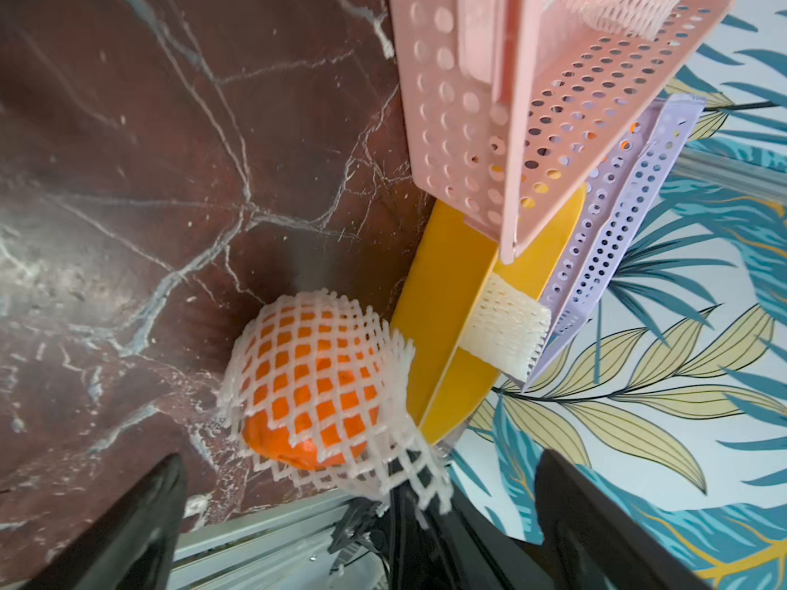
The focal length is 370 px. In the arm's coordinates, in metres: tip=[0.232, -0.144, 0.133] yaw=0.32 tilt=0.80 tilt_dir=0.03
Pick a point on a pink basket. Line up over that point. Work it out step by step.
Pink basket: pixel (526, 92)
Spot straight below the gripper: (171, 252)
Error right in the image ≈ 0.112 m
Error up in the image ≈ 0.057 m
Image right, in the arm's axes = (cos(yaw), sin(yaw)) = (cos(0.32), sin(0.32)) = (0.949, 0.315)
Image up, in the arm's axes = (-sin(yaw), cos(yaw)) = (-0.315, 0.949)
Move = error right × image right + error up × image up = 0.112 × (0.949, 0.315) + 0.057 × (-0.315, 0.949) = (0.088, 0.089) m
New position = tip + move = (0.232, -0.144) + (0.088, 0.089) = (0.320, -0.055) m
Distance to move = √(0.088² + 0.089²) = 0.125 m
Lined up before moving (within 0.02 m)? 0.125 ≥ 0.02, so no
